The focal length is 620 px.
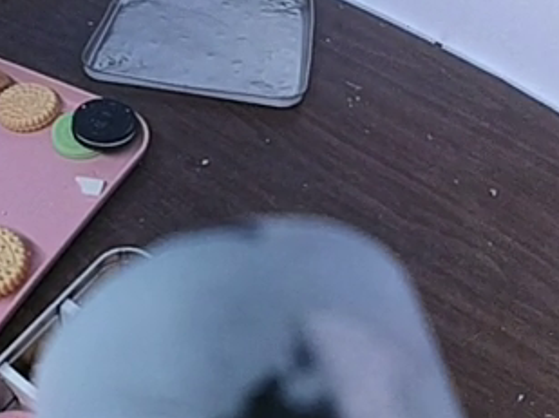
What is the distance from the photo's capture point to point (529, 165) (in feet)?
1.636

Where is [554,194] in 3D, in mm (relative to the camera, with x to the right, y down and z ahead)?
(231, -12, 481)

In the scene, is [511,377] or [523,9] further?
[523,9]

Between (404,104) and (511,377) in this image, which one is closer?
(511,377)

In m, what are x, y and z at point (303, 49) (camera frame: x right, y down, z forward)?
(0.023, -0.142, 0.538)

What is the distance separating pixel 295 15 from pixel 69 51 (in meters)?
0.218

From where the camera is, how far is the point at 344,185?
44.1cm

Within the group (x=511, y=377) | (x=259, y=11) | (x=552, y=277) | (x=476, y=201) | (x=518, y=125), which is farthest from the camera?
(x=259, y=11)

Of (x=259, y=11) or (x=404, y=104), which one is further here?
(x=259, y=11)

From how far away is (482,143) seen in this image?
0.503 metres

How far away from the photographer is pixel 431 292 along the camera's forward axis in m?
0.394

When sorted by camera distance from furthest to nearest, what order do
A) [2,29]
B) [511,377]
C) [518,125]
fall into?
[518,125] → [2,29] → [511,377]

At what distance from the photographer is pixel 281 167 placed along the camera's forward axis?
0.442 m

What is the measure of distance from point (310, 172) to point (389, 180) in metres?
0.061

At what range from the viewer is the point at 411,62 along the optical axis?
1.852 ft

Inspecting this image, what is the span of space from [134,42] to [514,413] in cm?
41.3

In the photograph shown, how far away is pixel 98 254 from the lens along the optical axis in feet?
1.203

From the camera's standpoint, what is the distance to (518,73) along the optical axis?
0.588 m

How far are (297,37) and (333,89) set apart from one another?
74 mm

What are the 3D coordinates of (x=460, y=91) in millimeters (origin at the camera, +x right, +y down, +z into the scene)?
(169, -108, 549)

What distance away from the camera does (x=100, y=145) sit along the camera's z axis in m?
0.398

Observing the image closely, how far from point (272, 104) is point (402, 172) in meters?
0.114

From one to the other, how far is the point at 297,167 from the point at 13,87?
0.734 feet
